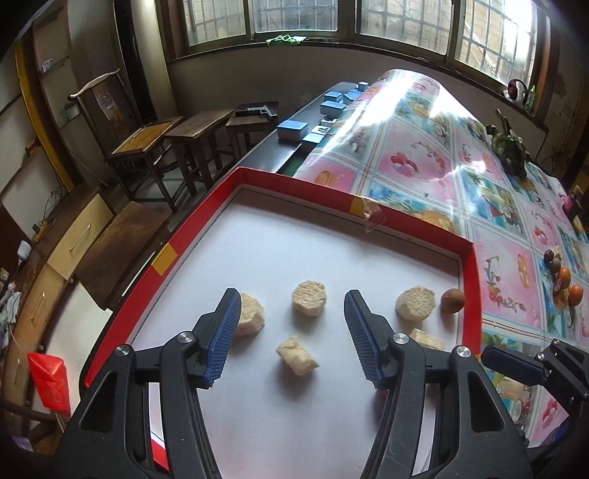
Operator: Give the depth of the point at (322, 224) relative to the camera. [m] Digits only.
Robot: 0.216
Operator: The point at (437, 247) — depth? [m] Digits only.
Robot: 0.195
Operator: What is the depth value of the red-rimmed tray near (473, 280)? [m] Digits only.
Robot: 0.154
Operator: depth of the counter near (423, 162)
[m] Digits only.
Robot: 0.286
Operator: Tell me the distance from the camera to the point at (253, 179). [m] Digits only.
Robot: 0.235
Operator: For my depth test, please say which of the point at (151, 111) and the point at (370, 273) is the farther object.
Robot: point at (151, 111)
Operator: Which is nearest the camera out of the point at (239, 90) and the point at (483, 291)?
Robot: point at (483, 291)
